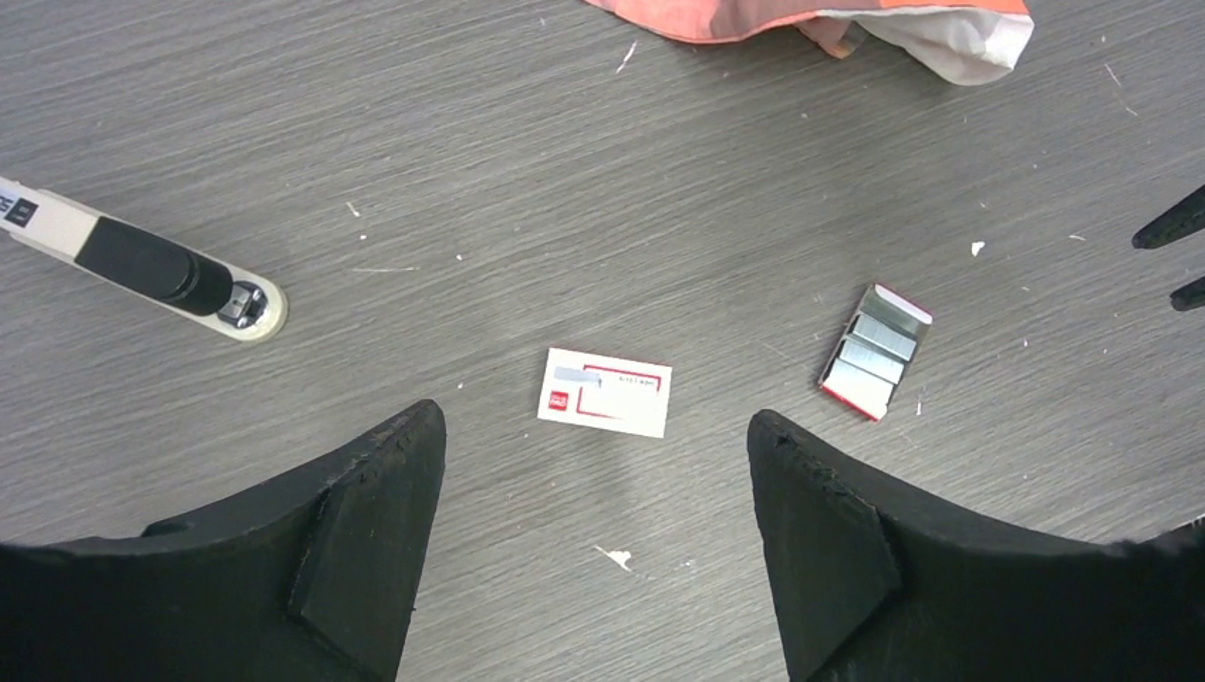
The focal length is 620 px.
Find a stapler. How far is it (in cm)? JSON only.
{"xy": [206, 290], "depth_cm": 28.1}
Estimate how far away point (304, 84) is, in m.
0.36
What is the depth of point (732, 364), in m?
0.35
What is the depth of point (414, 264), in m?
0.35
